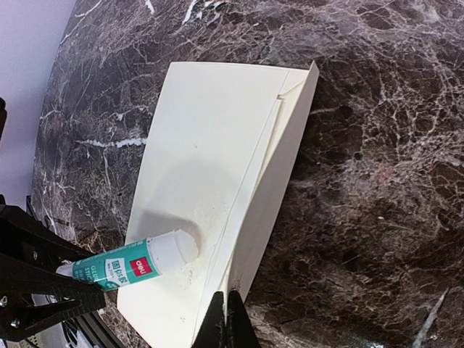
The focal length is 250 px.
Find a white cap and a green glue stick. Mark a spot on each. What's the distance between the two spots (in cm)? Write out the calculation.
White cap: pixel (172, 249), depth ≈ 12.8 cm
Green glue stick: pixel (142, 260), depth ≈ 12.4 cm
Difference in the image plane ≈ 1.7 cm
Depth difference = 12.8 - 12.4 = 0.4 cm
Straight-line distance = √(difference in the image plane² + depth difference²) = √(1.7² + 0.4²) = 1.7 cm
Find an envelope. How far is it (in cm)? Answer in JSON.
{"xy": [229, 122], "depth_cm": 13.1}
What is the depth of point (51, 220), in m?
0.321
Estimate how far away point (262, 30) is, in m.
0.125
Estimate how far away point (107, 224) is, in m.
0.207
